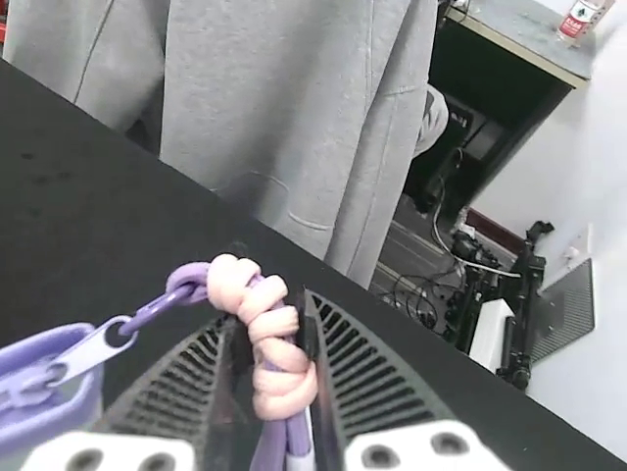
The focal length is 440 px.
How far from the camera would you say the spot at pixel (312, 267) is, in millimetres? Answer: It's about 423 millimetres away.
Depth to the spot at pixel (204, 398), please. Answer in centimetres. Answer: The camera is 8.9 centimetres from the spot at pixel (204, 398).
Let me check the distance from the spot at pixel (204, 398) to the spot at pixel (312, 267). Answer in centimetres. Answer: Roughly 33.5 centimetres in a straight line.
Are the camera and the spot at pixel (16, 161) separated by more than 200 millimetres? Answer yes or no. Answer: Yes
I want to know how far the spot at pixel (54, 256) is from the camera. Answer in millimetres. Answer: Estimated at 351 millimetres.
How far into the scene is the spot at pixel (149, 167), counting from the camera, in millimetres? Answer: Approximately 437 millimetres.
